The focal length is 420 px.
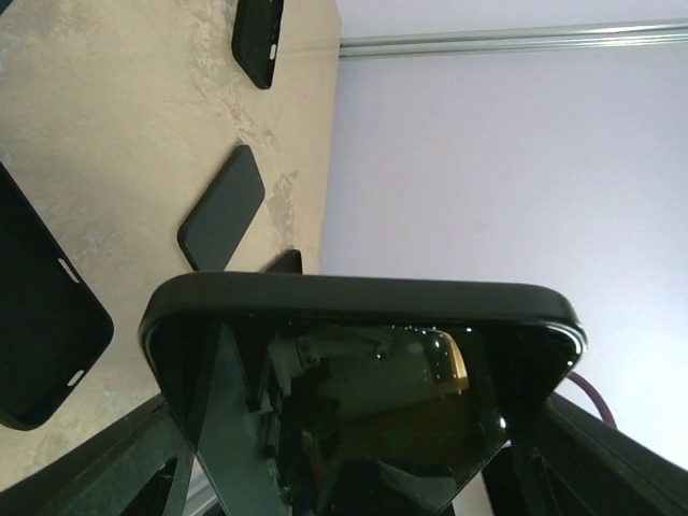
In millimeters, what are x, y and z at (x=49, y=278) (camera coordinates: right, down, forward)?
(-166, 11, 234)

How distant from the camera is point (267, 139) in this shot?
1.664 feet

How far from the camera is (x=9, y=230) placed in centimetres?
20.9

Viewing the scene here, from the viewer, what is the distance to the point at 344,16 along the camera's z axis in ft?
2.553

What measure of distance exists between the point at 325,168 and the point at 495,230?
0.328 m

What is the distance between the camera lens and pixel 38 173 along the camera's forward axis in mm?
225

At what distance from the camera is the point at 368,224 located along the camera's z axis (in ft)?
2.666

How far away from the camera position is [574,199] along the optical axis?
74.2cm

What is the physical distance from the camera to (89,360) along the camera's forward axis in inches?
10.35

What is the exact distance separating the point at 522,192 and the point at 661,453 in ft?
1.582

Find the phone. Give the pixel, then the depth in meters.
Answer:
[360,409], 0.083 meters

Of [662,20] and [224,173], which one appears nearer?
[224,173]

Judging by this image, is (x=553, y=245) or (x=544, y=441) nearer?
(x=544, y=441)

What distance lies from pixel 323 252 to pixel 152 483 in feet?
2.450

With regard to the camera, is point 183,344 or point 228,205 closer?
point 183,344

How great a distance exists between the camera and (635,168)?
2.385 feet

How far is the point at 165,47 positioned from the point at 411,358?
1.106ft

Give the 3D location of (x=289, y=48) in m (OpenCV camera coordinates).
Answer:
(-0.074, -0.279, 0.553)
